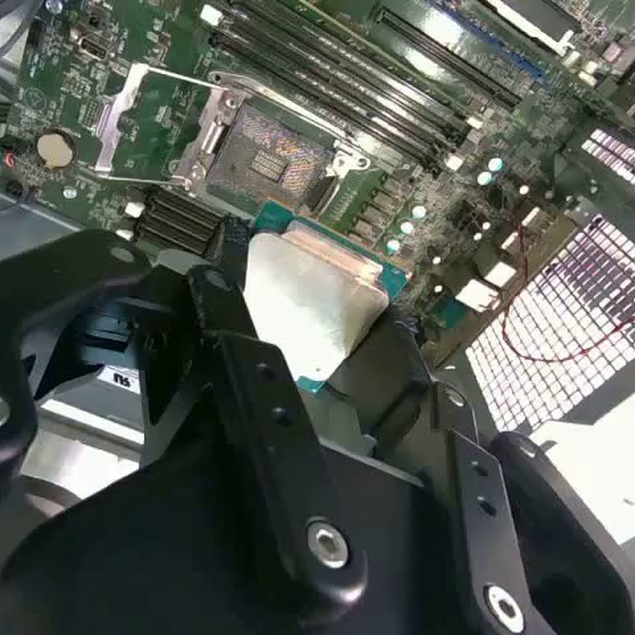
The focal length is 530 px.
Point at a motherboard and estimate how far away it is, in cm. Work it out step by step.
Location: (406, 125)
Opposite edges: (0, 164), (556, 164)
Span in the image = 556 - 0 = 556 px
Actual span ≈ 31.7 cm
Distance = focal length × actual span / span in the image = 530 × 31.7 / 556 = 30.2 cm
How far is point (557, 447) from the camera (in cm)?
24.4
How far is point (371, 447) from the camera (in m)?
0.13
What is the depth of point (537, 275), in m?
0.30
